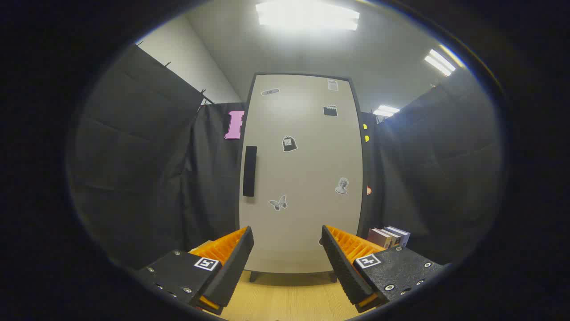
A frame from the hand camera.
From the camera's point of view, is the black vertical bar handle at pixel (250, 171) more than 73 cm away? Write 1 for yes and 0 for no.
0
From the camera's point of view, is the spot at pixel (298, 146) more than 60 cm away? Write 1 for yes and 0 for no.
0
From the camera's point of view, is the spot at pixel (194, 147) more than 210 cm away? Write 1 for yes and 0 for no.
0
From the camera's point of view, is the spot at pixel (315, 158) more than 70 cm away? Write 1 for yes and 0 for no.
0
